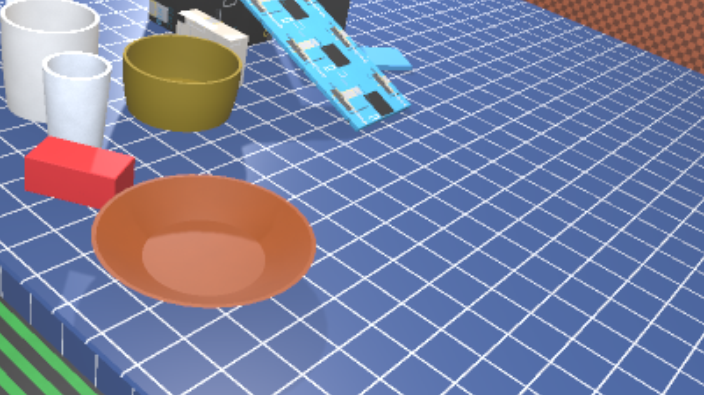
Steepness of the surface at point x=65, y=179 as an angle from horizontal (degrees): 90
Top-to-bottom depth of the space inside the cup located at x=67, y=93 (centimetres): 7.1
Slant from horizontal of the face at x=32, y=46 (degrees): 90
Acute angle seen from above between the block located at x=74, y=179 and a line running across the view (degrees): 10
